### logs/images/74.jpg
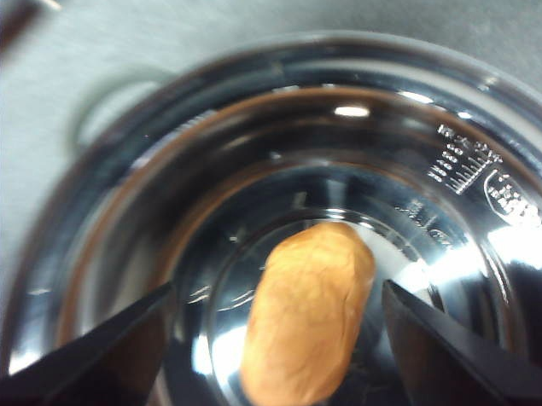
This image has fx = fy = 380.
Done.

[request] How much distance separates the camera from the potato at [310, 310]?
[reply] 155mm.
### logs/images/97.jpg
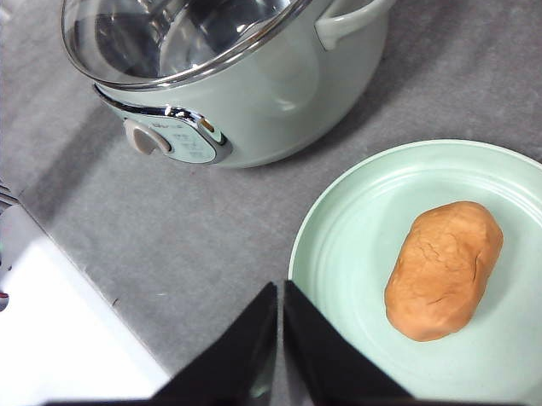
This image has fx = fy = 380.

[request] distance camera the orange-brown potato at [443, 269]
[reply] 215mm.
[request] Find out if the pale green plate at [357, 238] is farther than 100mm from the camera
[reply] Yes.
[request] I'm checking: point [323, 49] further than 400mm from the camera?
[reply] No.
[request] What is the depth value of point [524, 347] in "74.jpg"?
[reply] 165mm.
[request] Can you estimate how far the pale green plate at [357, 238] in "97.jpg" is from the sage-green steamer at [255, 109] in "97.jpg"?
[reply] 123mm.
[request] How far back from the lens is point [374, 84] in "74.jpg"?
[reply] 156mm.
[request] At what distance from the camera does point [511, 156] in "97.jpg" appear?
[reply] 254mm.
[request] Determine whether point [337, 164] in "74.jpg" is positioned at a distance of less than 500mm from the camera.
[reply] Yes.
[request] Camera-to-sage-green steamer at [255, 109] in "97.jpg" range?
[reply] 265mm.
